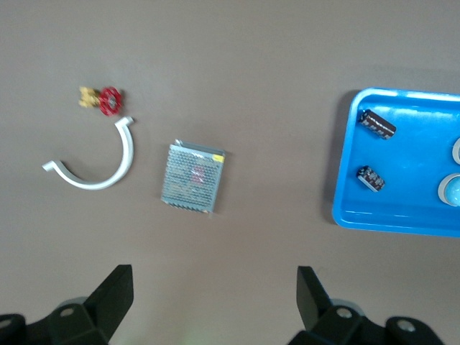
To hold on to the dark brown cylindrical capacitor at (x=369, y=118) for as long as possible while panning, which way should the camera go, right or left? Format: JSON
Answer: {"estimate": "right"}
In a copy of this image mirrored top-to-bottom, is the white curved clip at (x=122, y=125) to the left or right of the dark brown cylindrical capacitor? Format: JSON
Answer: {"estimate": "left"}
With sorted(objs, key=lambda o: -o.x), would the white curved clip appear after or before a detection at the image's centre column? Format: JSON
Answer: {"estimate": "after"}
